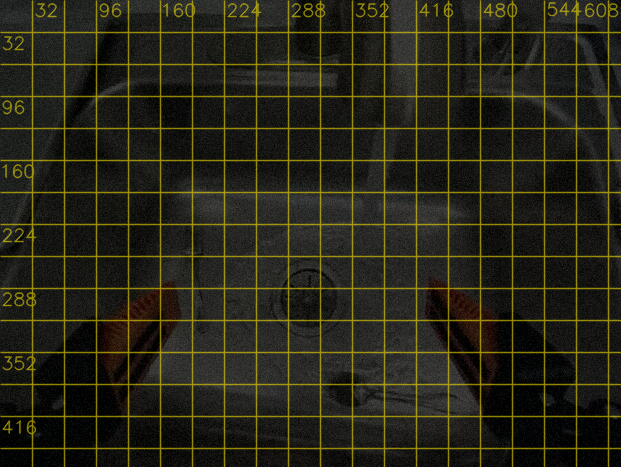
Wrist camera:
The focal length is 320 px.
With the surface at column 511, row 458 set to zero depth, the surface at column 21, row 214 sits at 16 cm.
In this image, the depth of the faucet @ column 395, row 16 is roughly 10 cm.
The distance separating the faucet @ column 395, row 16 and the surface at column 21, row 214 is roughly 32 cm.
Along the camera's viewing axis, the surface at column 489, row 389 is 12 cm out.
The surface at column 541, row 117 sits 29 cm from the camera.
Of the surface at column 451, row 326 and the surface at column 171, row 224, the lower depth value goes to the surface at column 451, row 326.
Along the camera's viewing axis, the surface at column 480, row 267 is 43 cm out.
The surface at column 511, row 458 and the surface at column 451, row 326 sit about 7 cm from each other.
